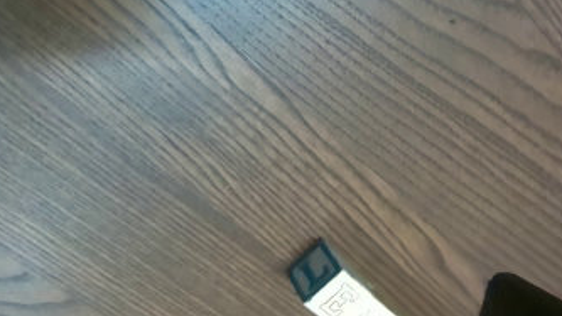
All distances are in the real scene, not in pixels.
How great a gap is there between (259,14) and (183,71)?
0.046 metres

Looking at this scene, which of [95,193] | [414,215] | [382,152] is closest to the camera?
[95,193]

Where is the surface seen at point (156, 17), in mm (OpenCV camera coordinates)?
(-59, -66, 248)

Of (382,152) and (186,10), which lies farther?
(382,152)

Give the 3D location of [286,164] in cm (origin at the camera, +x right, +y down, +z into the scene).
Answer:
(0.1, 0.3, 30.8)

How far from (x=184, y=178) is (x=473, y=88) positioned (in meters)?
0.171

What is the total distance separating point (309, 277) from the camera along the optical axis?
12.78 inches

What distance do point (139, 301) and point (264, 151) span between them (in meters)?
0.114

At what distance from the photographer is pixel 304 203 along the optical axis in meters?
0.323

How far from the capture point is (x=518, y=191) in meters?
0.377

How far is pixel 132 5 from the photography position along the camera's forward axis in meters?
0.241

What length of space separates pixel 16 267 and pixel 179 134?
0.373ft

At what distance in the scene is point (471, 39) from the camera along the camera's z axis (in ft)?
1.033

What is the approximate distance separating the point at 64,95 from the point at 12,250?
91mm

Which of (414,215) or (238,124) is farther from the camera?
(414,215)

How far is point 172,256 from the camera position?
0.309 m

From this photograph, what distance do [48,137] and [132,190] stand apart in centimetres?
5.2

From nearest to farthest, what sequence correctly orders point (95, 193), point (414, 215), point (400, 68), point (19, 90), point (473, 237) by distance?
point (19, 90) < point (95, 193) < point (400, 68) < point (414, 215) < point (473, 237)

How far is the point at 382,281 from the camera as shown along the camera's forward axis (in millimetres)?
371

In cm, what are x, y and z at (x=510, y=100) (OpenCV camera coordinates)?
(13.0, -3.4, 34.2)

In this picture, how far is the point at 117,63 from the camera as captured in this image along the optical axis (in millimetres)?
250

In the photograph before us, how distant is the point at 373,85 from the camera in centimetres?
30.5

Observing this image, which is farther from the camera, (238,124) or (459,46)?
(459,46)
